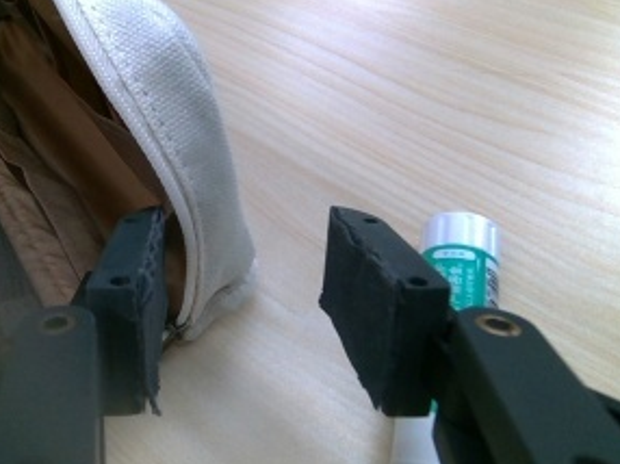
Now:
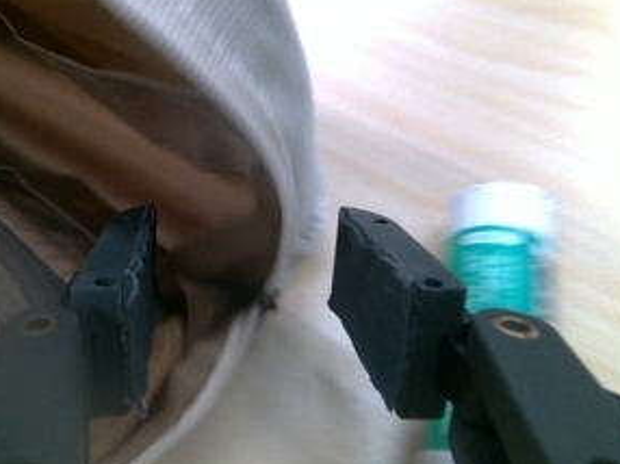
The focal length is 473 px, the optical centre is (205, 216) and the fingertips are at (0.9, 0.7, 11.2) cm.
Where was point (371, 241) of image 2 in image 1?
[359, 241]
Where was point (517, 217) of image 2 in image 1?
[471, 240]
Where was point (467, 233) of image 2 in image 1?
[433, 250]
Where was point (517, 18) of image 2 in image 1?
[482, 78]
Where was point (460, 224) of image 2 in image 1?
[428, 243]
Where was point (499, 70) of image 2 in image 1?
[467, 121]
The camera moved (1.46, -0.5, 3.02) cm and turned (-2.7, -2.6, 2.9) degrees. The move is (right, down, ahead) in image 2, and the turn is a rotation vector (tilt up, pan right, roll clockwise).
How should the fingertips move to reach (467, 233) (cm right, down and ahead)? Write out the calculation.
Same point in image 1: (433, 250)
Lens distortion: small
Without the rotation = (433, 250) rotated by (2.7, 2.6, -2.9) degrees = (461, 216)
Parallax in y = 216 - 233 = -17 px
Pixels from centre = 216 - 216 = 0 px
Depth = (focal length * move down - pixels from centre * move ahead) / parallax = (473 * (-0.5) - 0 * 3.02) / (-17) = (-236.5 - 0) / (-17) = -236.5 / (-17) = 13.9 cm
Right of the camera = (x - centre x) * depth / focal length = (467 - 205) * 13.9 / 473 = 7.7 cm
Down from the camera = (y - centre y) * depth / focal length = (233 - 216) * 13.9 / 473 = 0.5 cm
From the fingertips = (right, down, depth) - fingertips = (7.7, 0.5, 13.9) - (0.9, 0.7, 11.2) = (6.8, -0.2, 2.7) cm
If I closed now, would that point be between the fingertips? no
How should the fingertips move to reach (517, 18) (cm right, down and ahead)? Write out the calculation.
Same point in image 1: (482, 78)
Lens distortion: small
Without the rotation = (482, 78) rotated by (2.7, 2.6, -2.9) degrees = (508, 34)
Parallax in y = 34 - 18 = 16 px
Pixels from centre = 34 - 216 = -182 px
Depth = (focal length * move down - pixels from centre * move ahead) / parallax = (473 * (-0.5) - (-182) * 3.02) / 16 = (-236.5 - (-549.64)) / 16 = 313.14 / 16 = 19.6 cm
Right of the camera: about 13.1 cm
Down from the camera: about -8.3 cm
From the fingertips = (right, down, depth) - fingertips = (13.1, -8.3, 19.6) - (0.9, 0.7, 11.2) = (12.2, -9.0, 8.4) cm
If I closed now, would that point be between the fingertips? no
